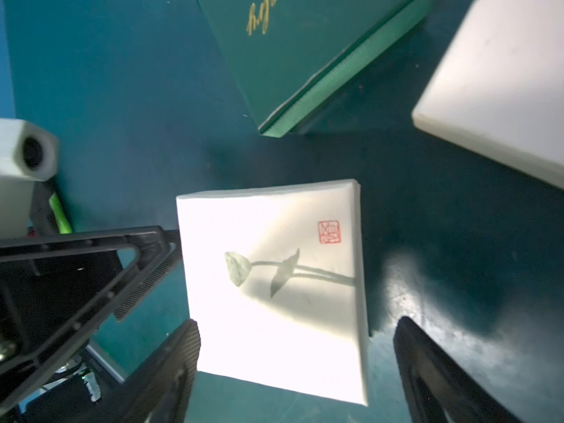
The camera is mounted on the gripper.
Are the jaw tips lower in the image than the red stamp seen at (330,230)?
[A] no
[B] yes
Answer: [B] yes
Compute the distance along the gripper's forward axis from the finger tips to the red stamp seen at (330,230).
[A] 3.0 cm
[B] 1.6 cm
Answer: [B] 1.6 cm
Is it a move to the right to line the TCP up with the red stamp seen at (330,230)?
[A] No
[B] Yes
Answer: [B] Yes
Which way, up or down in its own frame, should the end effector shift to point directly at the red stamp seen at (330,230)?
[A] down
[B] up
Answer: [B] up
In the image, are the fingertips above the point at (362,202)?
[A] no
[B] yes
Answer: [A] no
